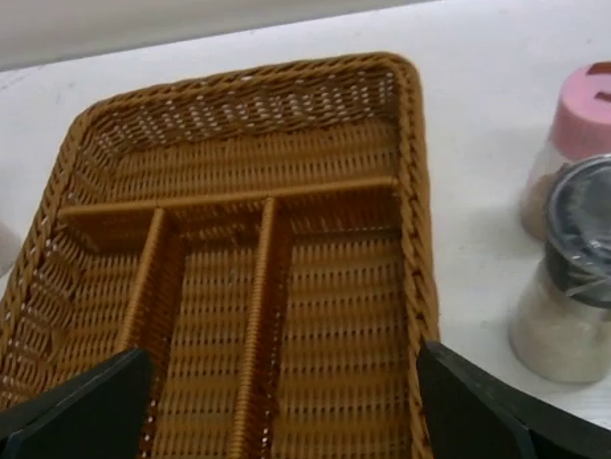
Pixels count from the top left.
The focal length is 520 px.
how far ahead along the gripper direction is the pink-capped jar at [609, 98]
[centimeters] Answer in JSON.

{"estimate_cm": 16.7}

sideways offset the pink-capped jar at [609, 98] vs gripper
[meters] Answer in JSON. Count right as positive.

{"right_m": 0.167}

